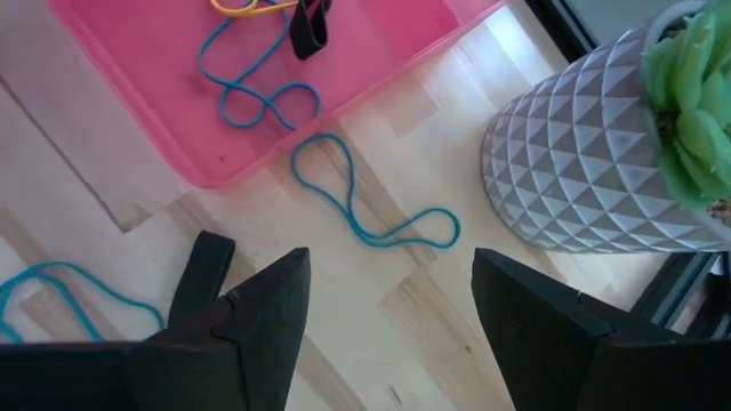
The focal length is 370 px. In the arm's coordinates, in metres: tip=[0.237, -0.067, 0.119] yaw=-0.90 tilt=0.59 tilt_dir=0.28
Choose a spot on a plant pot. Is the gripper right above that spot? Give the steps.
Plant pot: at (583, 200)
Spot straight below the gripper: (328, 270)
Gap right in the image ≈ 0.130 m
Gap up in the image ≈ 0.038 m
Image right, in the arm's axes = (cos(yaw), sin(yaw)) = (cos(-0.90), sin(-0.90)) = (0.622, -0.783)
Image up, in the arm's axes = (-sin(yaw), cos(yaw)) = (0.783, 0.622)
Move = gap right × image right + gap up × image up = 0.130 × (0.622, -0.783) + 0.038 × (0.783, 0.622) = (0.111, -0.078) m
Goal = tip + move = (0.237, -0.067) + (0.111, -0.078) = (0.348, -0.145) m
Distance to move = √(0.111² + (-0.078)²) = 0.136 m
Lined up (within 0.02 m)? 0.136 ≥ 0.02, so no
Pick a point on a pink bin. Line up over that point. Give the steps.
Pink bin: at (141, 35)
Spot straight below the gripper: (328, 270)
Gap right in the image ≈ -0.121 m
Gap up in the image ≈ 0.143 m
Image right, in the arm's axes = (cos(yaw), sin(yaw)) = (cos(-0.90), sin(-0.90)) = (0.622, -0.783)
Image up, in the arm's axes = (-sin(yaw), cos(yaw)) = (0.783, 0.622)
Move = gap right × image right + gap up × image up = -0.121 × (0.622, -0.783) + 0.143 × (0.783, 0.622) = (0.037, 0.184) m
Goal = tip + move = (0.237, -0.067) + (0.037, 0.184) = (0.274, 0.117) m
Distance to move = √(0.037² + 0.184²) = 0.188 m
Lined up before moving (within 0.02 m)? 0.188 ≥ 0.02, so no
